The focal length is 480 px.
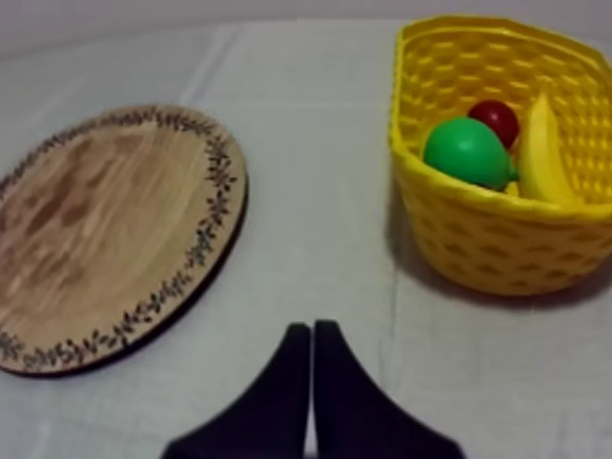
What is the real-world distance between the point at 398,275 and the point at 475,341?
71mm

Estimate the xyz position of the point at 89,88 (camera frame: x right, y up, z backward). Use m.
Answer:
(-0.276, 0.179, -0.540)

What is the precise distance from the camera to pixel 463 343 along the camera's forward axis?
280 millimetres

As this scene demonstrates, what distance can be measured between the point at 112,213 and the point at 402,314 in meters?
0.25

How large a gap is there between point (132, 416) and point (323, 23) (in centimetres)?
51.0

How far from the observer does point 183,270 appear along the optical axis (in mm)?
328

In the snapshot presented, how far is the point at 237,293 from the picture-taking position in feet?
1.06

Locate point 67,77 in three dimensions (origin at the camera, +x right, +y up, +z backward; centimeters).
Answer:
(-33.2, 21.0, -57.4)

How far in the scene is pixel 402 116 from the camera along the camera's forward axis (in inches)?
12.34

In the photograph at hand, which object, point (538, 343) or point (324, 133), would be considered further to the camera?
point (324, 133)

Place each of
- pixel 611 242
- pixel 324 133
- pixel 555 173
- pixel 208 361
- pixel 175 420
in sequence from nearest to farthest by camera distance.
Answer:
pixel 611 242 → pixel 175 420 → pixel 208 361 → pixel 555 173 → pixel 324 133

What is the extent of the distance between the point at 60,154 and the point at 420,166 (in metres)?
0.39

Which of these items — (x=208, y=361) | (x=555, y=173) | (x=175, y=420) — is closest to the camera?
(x=175, y=420)

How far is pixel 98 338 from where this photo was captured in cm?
29.8

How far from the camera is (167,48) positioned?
58.1cm

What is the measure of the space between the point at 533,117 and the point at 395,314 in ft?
0.63

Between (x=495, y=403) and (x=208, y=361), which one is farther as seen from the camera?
(x=208, y=361)

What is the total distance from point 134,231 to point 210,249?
8.0cm

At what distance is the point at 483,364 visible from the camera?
0.883ft

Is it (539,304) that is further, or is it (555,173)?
(555,173)

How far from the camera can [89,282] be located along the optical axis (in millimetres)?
340

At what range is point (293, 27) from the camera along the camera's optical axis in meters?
0.58

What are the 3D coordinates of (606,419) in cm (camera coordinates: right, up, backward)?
(18.3, -11.7, -23.1)
